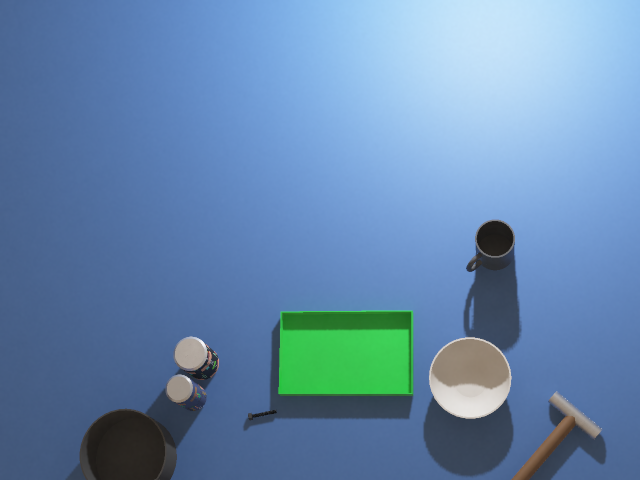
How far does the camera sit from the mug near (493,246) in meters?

2.63

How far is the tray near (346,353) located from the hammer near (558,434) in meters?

0.44

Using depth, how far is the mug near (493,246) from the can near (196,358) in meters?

0.62

